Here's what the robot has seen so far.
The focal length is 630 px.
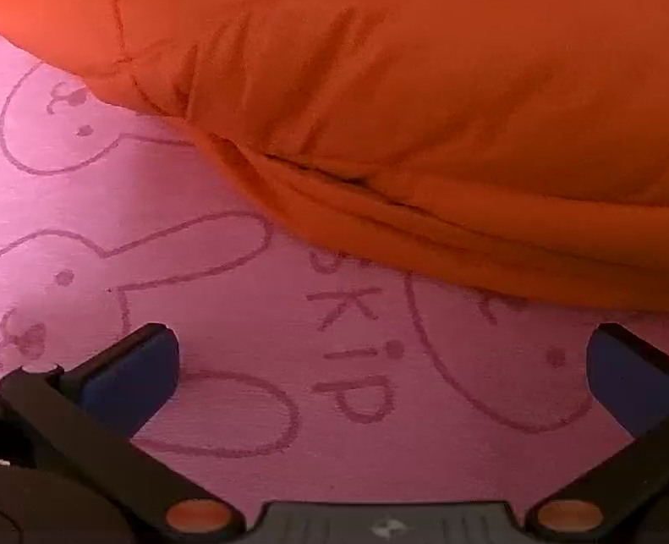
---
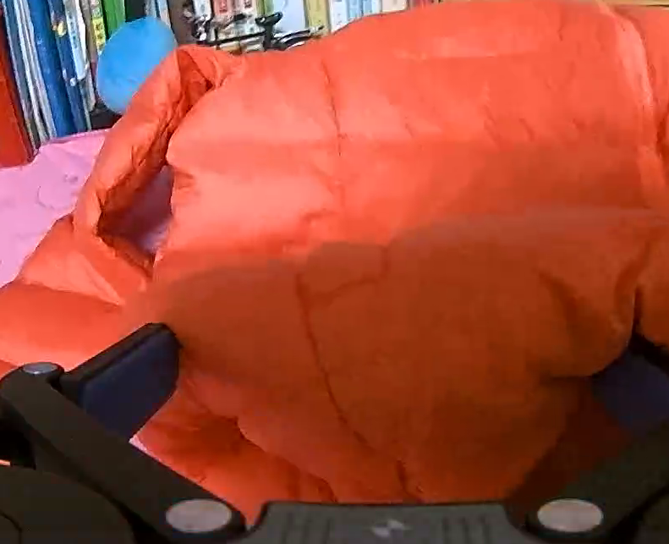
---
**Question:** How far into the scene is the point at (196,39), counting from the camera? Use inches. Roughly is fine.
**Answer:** 19in.

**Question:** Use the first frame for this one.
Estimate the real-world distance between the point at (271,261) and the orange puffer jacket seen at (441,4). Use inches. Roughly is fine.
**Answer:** 4in.

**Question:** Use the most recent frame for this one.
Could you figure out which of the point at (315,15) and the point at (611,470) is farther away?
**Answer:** The point at (315,15).

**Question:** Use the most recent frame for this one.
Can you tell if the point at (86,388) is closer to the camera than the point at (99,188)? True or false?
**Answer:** True.

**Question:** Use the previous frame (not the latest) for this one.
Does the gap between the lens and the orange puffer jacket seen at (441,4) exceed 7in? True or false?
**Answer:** False.

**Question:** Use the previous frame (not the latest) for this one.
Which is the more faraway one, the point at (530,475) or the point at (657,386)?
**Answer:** The point at (530,475).

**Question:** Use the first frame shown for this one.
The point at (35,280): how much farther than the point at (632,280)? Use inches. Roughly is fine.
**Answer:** 1in.

